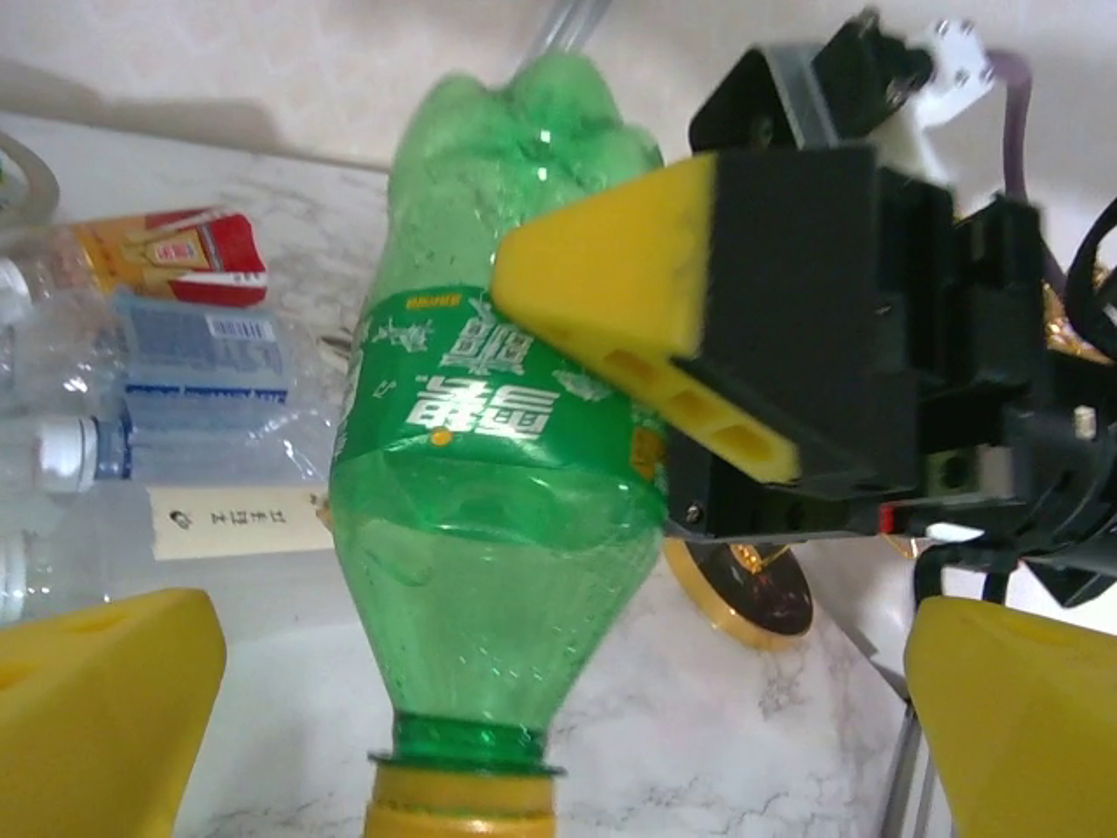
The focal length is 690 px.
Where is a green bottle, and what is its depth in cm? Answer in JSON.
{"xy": [498, 479], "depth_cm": 10.6}
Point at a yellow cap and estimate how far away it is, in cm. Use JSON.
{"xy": [416, 802], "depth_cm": 9.4}
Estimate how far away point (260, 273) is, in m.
0.39
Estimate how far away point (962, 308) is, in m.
0.12
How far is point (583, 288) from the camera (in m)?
0.11
